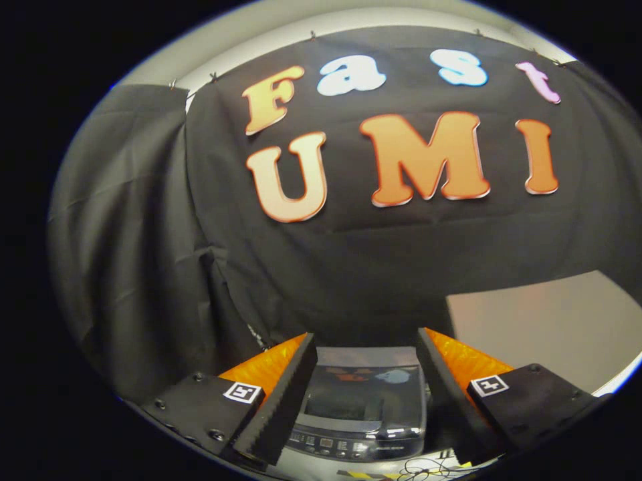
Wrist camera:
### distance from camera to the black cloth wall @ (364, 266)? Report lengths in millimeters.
About 724 millimeters.

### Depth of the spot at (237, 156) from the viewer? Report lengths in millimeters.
733 millimeters or so.

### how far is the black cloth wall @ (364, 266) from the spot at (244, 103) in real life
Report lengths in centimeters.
Roughly 89.4 centimeters in a straight line.

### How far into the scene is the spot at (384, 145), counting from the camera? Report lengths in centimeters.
About 54.7 centimeters.

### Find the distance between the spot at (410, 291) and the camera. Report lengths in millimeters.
I'd say 692 millimeters.

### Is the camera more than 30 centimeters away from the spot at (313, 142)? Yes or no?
yes

